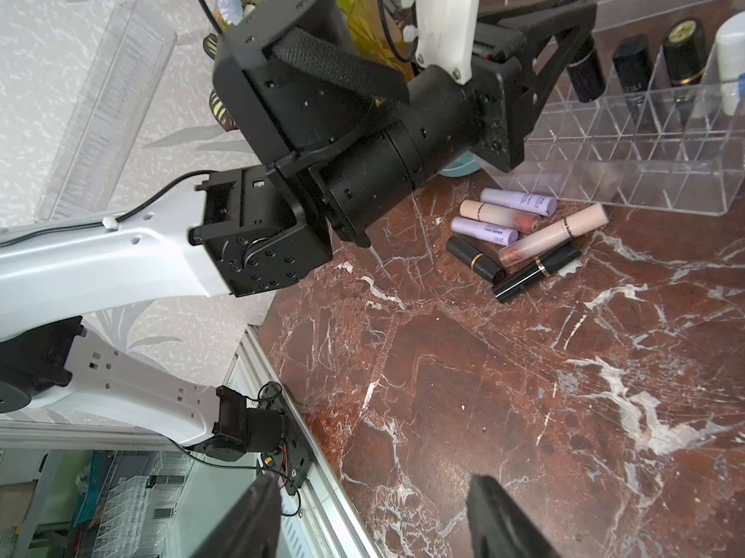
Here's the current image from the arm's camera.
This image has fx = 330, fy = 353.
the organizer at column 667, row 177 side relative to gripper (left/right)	Right
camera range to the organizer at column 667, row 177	26.1 centimetres
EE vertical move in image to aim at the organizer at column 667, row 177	Up
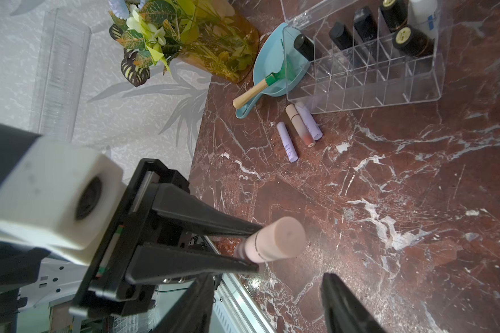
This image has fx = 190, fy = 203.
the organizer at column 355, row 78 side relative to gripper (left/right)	Right
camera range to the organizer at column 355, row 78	29.2 centimetres
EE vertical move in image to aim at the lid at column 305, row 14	Up
